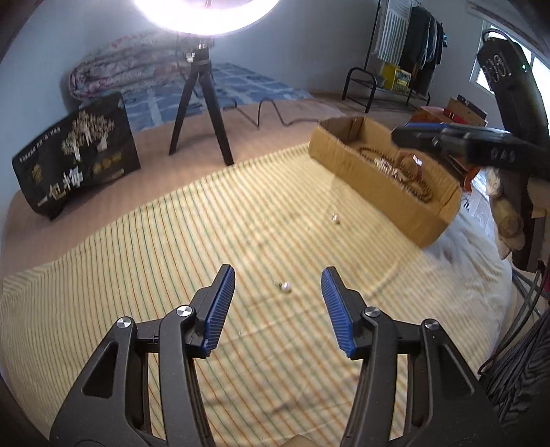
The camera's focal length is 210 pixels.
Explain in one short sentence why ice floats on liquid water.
Ice floats because it is less dense than liquid water.

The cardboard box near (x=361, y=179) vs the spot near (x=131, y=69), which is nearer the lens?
the cardboard box

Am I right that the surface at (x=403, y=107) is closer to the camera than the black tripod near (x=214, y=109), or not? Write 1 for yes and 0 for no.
0

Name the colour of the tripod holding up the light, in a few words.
Black

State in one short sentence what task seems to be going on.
Robot arms seem to be handling small items on a cloth-covered surface beside an open box.

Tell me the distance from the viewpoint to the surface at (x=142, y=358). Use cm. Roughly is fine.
5 cm

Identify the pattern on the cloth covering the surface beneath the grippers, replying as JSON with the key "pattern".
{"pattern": "striped"}

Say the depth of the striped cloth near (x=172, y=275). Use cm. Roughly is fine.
20 cm

